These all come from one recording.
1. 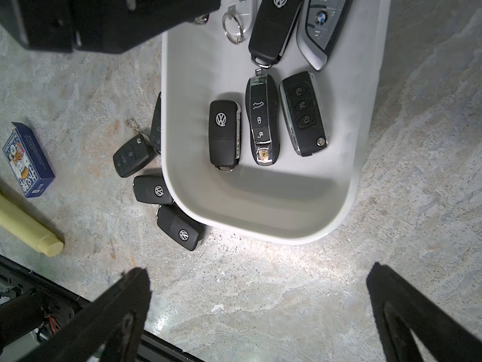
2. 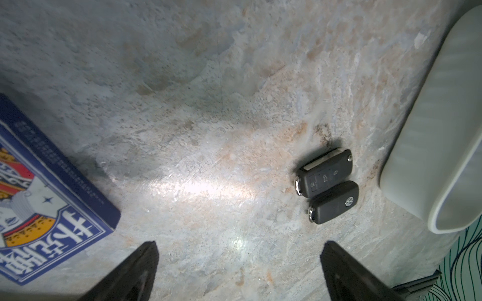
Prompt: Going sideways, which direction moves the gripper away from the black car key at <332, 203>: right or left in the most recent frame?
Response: left

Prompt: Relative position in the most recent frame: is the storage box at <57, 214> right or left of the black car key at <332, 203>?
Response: left

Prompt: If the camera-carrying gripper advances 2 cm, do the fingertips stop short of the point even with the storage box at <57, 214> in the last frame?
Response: No

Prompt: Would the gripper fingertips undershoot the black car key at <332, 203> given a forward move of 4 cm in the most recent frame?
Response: Yes

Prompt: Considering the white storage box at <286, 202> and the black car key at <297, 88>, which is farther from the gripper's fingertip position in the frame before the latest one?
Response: black car key

